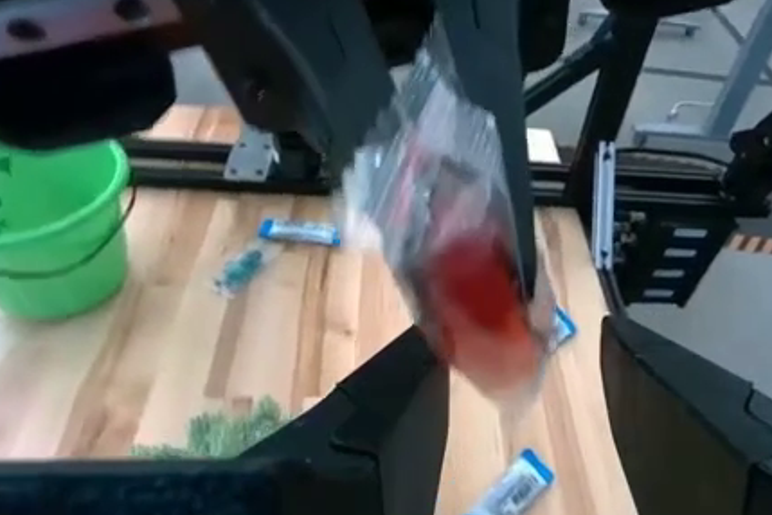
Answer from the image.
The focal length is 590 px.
The Euclidean distance from the gripper fingertips to the packet at (468, 276) is 1.4 in.
